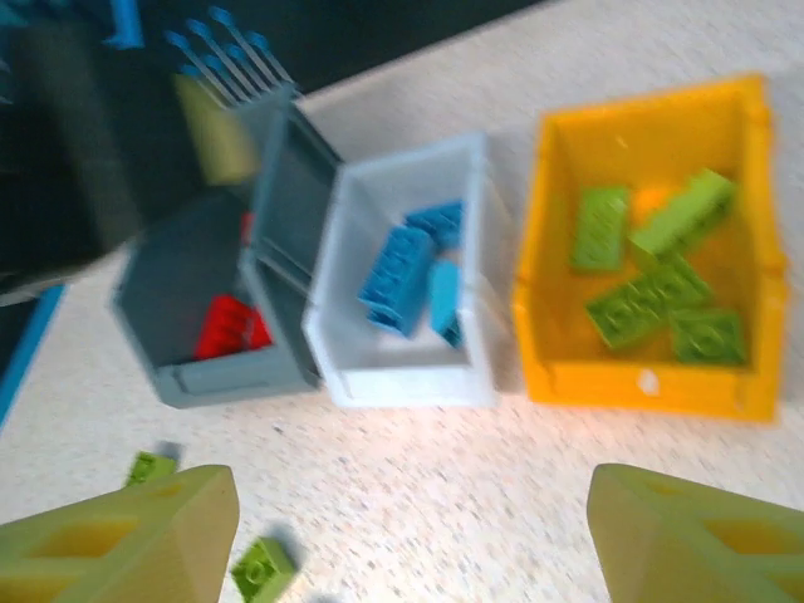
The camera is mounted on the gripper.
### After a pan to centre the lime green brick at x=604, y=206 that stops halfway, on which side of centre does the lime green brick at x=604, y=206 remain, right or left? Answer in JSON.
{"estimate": "right"}

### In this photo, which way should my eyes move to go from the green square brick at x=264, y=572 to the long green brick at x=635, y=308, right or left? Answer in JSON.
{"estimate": "right"}

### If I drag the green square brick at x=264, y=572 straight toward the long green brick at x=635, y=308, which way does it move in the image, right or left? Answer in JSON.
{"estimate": "right"}

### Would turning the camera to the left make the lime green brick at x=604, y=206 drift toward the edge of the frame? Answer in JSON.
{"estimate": "yes"}

